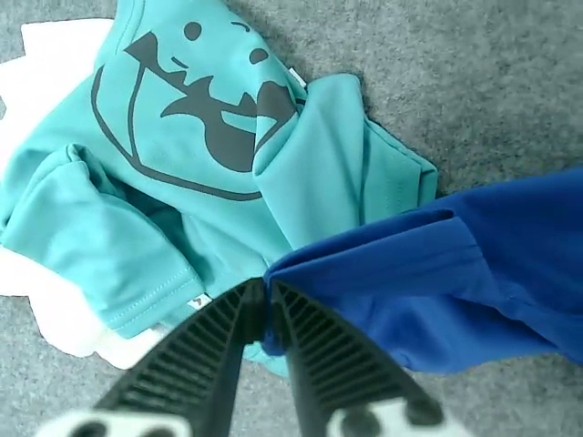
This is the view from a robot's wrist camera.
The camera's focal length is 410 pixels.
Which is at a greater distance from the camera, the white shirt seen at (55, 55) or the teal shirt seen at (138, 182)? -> white shirt
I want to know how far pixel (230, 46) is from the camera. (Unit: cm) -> 21.3
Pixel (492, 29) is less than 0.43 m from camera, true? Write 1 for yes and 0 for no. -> 1
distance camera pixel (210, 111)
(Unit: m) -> 0.212
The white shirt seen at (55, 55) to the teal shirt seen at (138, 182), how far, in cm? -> 12.5
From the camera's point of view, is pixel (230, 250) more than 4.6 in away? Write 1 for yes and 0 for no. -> 1
